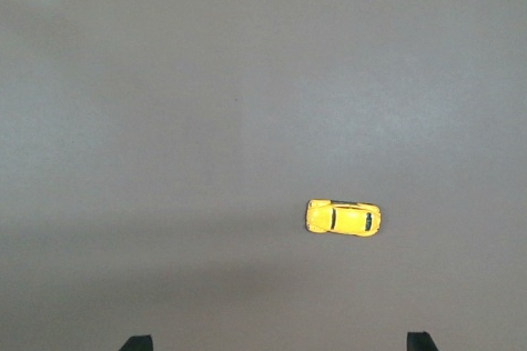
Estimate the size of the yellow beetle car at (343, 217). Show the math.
Real size ≈ 10.8 cm
Opposite edges: (306, 215), (380, 220)
Size in the image = sqrt((380 - 306)^2 + (220 - 215)^2) = 74 px
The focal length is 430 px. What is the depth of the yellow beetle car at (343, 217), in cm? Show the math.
Distance from the camera = focal length * real size / size in the image = 430 * 10.8 / 74 = 62.8 cm
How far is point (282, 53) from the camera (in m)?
0.63
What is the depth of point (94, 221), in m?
0.64
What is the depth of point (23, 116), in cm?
63.6
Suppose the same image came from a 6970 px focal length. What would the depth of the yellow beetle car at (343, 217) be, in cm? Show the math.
Distance from the camera = focal length * real size / size in the image = 6970 * 10.8 / 74 = 1017.2 cm
